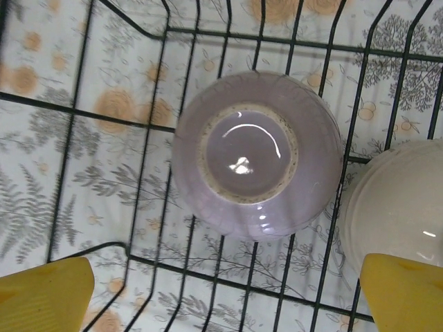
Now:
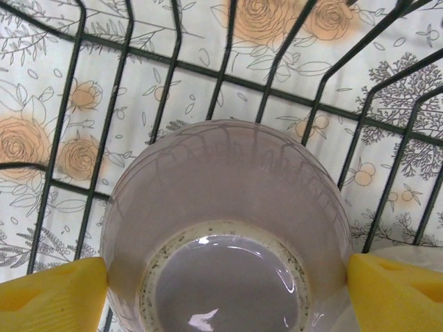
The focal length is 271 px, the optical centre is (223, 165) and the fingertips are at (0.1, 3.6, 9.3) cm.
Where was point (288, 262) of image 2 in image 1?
[280, 121]
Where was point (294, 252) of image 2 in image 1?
[282, 115]
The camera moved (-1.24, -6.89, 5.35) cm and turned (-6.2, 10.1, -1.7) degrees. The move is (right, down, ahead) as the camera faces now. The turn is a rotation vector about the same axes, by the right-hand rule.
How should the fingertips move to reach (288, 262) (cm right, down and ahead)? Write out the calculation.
Same point in image 1: (280, 121)
Lens distortion: small
Without the rotation = (280, 121) rotated by (6.2, -10.1, 1.7) degrees = (234, 93)
Shift in y = 93 - 262 = -169 px
Pixels from centre = 93 - 165 = -72 px
Depth = (focal length * move down - pixels from centre * move ahead) / shift = (271 * (-6.89) - (-72) * 5.35) / (-169) = (-1867.19 - (-385.2)) / (-169) = -1481.99 / (-169) = 8.8 cm
Right of the camera = (x - centre x) * depth / focal length = (288 - 223) * 8.8 / 271 = 2.1 cm
Down from the camera = (y - centre y) * depth / focal length = (262 - 165) * 8.8 / 271 = 3.1 cm
From the fingertips = (right, down, depth) - fingertips = (2.1, 3.1, 8.8) - (0.1, 3.6, 9.3) = (2.0, -0.5, -0.5) cm
Between the fingers? yes
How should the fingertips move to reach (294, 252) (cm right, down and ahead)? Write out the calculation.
Same point in image 1: (282, 115)
Lens distortion: small
Without the rotation = (282, 115) rotated by (6.2, -10.1, 1.7) degrees = (236, 86)
Shift in y = 86 - 252 = -166 px
Pixels from centre = 86 - 165 = -79 px
Depth = (focal length * move down - pixels from centre * move ahead) / shift = (271 * (-6.89) - (-79) * 5.35) / (-166) = (-1867.19 - (-422.65)) / (-166) = -1444.54 / (-166) = 8.7 cm
Right of the camera = (x - centre x) * depth / focal length = (294 - 223) * 8.7 / 271 = 2.3 cm
Down from the camera = (y - centre y) * depth / focal length = (252 - 165) * 8.7 / 271 = 2.8 cm
From the fingertips = (right, down, depth) - fingertips = (2.3, 2.8, 8.7) - (0.1, 3.6, 9.3) = (2.2, -0.8, -0.6) cm
Between the fingers? maybe
